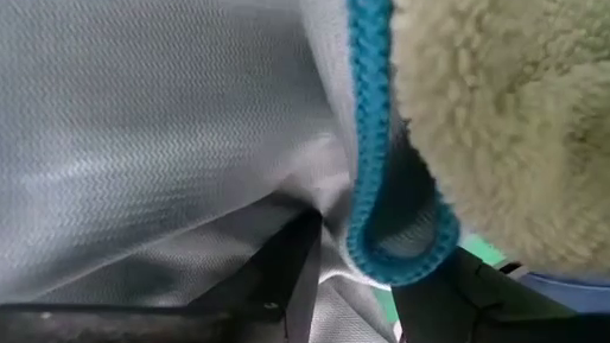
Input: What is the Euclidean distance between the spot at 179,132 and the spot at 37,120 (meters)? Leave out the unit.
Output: 0.023
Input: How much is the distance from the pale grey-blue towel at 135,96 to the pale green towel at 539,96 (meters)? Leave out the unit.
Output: 0.066
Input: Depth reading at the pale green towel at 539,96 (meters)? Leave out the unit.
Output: 0.056
